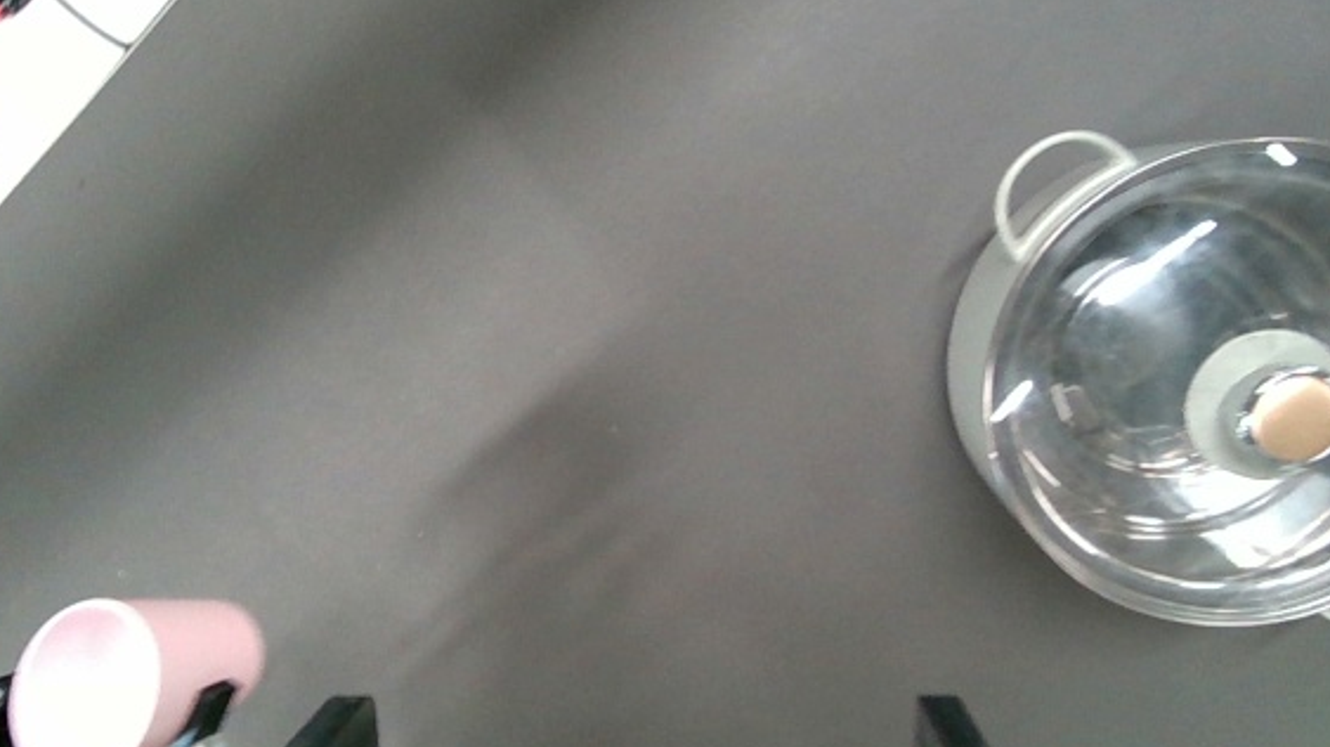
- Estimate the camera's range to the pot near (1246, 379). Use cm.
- roughly 39.1 cm
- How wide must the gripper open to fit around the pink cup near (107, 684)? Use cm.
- roughly 6.8 cm
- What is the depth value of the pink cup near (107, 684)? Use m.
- roughly 0.381 m
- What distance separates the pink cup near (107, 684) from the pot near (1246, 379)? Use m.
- roughly 0.502 m
